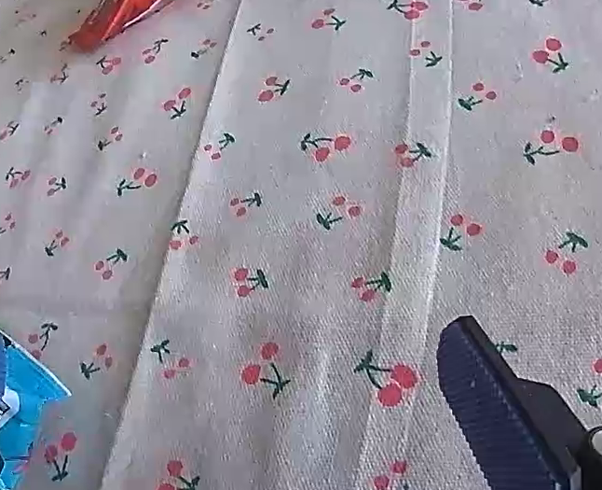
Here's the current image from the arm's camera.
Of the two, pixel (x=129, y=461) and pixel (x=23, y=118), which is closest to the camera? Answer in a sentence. That would be pixel (x=129, y=461).
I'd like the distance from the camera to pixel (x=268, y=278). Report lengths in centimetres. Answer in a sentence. It's about 18.2 cm away.
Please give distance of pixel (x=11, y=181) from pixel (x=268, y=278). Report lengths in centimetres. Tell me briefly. About 15.6 cm apart.
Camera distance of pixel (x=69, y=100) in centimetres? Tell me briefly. Looks like 27.5 cm.
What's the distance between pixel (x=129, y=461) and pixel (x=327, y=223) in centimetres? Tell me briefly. About 9.8 cm, straight-line.
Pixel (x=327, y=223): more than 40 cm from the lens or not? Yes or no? No
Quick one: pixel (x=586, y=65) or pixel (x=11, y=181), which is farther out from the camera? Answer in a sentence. I'd go with pixel (x=11, y=181).
